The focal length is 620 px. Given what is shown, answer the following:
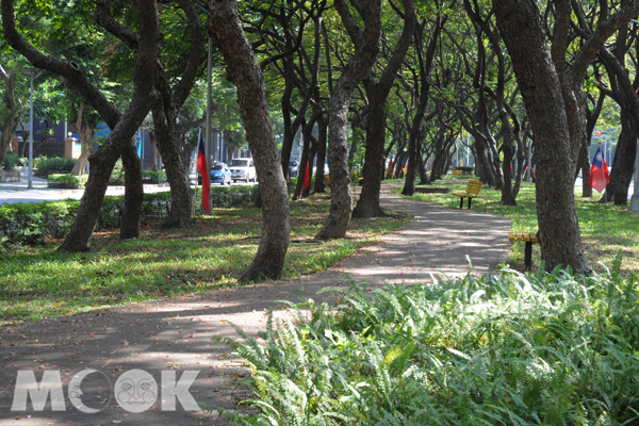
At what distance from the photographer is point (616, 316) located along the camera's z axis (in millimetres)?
4918

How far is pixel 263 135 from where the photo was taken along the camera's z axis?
8148 mm

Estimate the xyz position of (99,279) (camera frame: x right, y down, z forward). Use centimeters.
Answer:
(-315, 95, 890)

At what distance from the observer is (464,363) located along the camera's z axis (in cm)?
400

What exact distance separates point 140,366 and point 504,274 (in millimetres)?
3950

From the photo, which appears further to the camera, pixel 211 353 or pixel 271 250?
pixel 271 250

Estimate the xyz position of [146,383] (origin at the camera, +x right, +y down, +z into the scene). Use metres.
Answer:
(-1.15, 1.13, 4.12)

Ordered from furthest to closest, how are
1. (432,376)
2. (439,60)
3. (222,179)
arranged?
1. (222,179)
2. (439,60)
3. (432,376)

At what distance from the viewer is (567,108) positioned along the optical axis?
9.61 m

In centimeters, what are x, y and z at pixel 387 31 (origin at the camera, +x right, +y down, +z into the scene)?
(225, -605, 2067)

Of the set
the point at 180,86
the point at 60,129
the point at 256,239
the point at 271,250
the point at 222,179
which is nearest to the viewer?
the point at 271,250

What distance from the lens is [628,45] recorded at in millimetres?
19984

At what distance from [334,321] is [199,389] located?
4.80ft

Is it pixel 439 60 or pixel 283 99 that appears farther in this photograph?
pixel 439 60

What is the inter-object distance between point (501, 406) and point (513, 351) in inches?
23.2

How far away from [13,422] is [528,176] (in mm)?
57584

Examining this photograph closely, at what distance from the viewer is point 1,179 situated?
119 feet

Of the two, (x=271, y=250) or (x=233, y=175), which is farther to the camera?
(x=233, y=175)

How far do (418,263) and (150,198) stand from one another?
10.1 m

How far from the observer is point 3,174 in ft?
118

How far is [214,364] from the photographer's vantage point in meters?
4.60

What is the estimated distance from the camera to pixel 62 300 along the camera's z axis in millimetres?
7645

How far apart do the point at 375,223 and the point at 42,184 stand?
2683 centimetres
